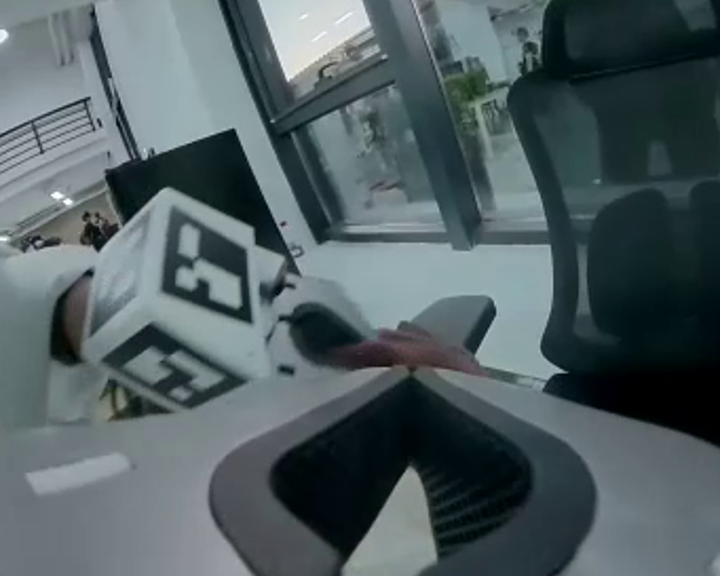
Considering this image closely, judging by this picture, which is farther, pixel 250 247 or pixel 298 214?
pixel 298 214

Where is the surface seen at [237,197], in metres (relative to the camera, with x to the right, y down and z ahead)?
(-0.381, -0.263, 0.939)

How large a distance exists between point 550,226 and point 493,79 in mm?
576

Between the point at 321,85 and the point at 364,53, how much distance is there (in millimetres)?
240

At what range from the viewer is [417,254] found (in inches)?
48.12

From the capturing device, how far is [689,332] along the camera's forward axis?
34.9cm

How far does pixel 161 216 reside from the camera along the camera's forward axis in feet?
0.439

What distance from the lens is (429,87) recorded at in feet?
2.708

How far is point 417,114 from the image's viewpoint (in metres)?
0.885

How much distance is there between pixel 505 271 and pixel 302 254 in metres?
1.093

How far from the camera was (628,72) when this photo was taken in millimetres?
329

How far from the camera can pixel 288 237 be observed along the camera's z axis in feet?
5.399

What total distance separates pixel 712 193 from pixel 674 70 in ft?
0.701

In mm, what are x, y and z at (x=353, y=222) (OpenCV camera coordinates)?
(-39, -344, 1677)

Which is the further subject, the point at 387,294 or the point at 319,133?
the point at 319,133

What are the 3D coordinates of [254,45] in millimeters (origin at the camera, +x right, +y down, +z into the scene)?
(-571, -1143, 1266)

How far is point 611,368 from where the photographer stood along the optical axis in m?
0.453

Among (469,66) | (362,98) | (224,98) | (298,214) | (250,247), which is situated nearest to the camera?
(250,247)

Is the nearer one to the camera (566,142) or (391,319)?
(566,142)

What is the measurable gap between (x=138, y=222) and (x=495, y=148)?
102.3 cm

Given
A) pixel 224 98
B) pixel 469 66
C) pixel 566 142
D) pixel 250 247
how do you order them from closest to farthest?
pixel 250 247 → pixel 566 142 → pixel 469 66 → pixel 224 98

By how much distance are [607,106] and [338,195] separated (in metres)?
1.448

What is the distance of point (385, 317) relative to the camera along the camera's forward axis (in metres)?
1.103
